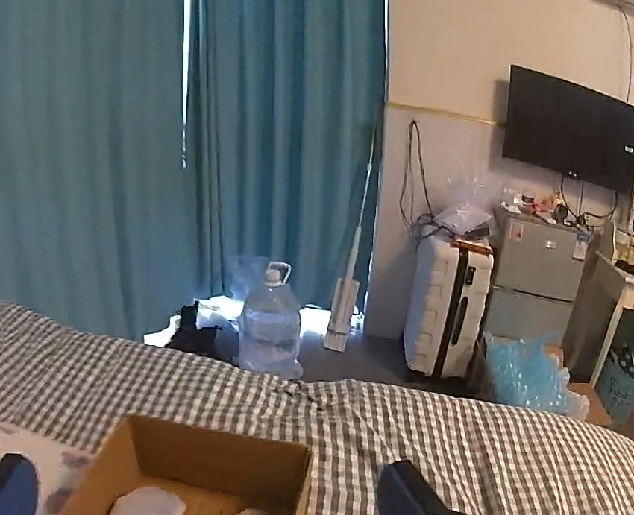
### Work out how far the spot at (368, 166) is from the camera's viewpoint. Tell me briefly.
From the viewpoint of this photo, the spot at (368, 166) is 221.2 centimeters away.

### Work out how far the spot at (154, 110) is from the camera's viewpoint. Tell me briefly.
From the viewpoint of this photo, the spot at (154, 110) is 181.0 centimeters away.

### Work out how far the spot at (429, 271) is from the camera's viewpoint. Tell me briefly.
From the viewpoint of this photo, the spot at (429, 271) is 185.6 centimeters away.

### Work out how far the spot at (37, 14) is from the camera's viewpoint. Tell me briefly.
From the viewpoint of this photo, the spot at (37, 14) is 104.3 centimeters away.

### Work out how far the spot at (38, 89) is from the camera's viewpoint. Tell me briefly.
From the viewpoint of this photo, the spot at (38, 89) is 111.3 centimeters away.

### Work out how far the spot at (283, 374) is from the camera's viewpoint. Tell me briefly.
From the viewpoint of this photo, the spot at (283, 374) is 186.9 centimeters away.

